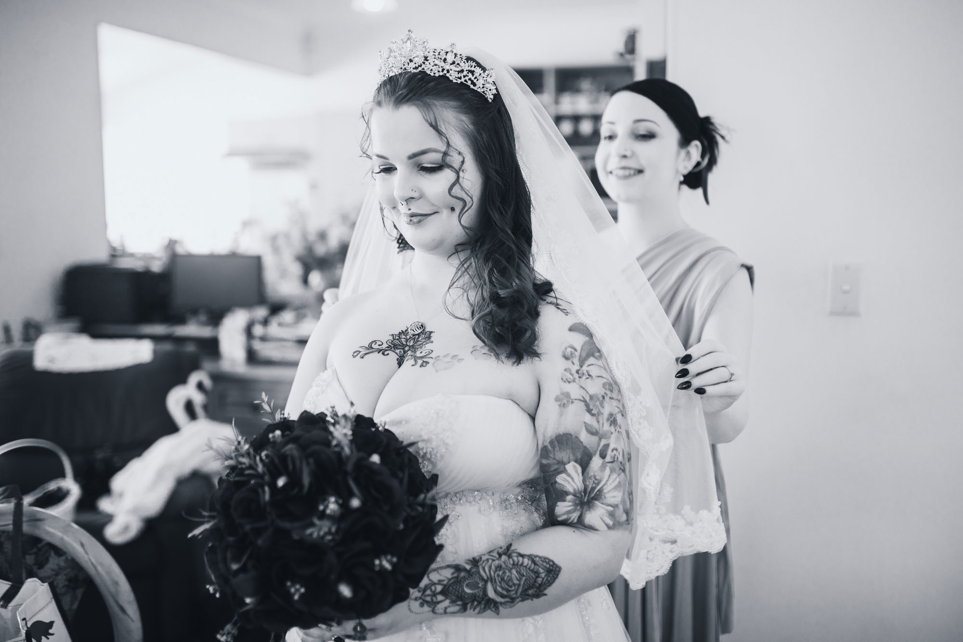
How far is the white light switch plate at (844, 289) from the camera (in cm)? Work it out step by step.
Endpoints: (844, 263), (844, 316)
True size ≈ 13.6 cm
Size in the image = 316 - 263 = 53 px
Focal length ≈ 630 px
Depth = focal length × true size / size in the image = 630 × 13.6 / 53 = 161.7 cm
